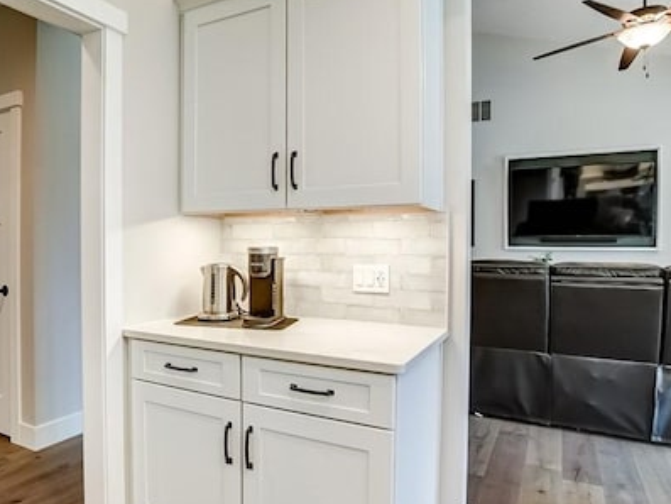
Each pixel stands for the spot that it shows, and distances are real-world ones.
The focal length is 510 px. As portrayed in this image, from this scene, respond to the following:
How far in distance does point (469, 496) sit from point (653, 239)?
4.16 m

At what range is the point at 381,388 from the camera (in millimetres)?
1491

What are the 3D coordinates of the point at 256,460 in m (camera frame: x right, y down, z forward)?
(-0.27, 0.70, 1.68)

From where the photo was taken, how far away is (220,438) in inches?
68.5

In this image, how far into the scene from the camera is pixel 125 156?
194 centimetres

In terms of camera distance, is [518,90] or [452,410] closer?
[452,410]

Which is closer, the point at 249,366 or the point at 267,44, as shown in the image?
the point at 249,366

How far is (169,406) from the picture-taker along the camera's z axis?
184 cm

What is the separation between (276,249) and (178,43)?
1.03 metres

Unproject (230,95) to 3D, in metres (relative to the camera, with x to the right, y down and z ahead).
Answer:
(-0.45, -0.66, 2.13)

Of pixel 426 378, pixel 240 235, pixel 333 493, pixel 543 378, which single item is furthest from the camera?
pixel 543 378

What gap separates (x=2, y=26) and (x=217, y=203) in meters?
2.07

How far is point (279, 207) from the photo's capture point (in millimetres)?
2042

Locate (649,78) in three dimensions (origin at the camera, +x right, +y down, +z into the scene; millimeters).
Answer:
(3147, -1752, 5589)

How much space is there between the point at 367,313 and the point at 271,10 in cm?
130

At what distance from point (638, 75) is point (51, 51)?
551cm

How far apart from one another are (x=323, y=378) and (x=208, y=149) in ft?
3.78

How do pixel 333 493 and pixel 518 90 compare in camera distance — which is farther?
pixel 518 90

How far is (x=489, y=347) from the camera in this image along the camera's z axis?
148 inches

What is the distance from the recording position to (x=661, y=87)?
18.2 feet

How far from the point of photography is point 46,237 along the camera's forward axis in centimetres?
285

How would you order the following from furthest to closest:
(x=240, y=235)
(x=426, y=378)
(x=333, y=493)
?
(x=240, y=235)
(x=426, y=378)
(x=333, y=493)

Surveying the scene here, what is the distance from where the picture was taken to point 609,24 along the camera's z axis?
4.78 metres
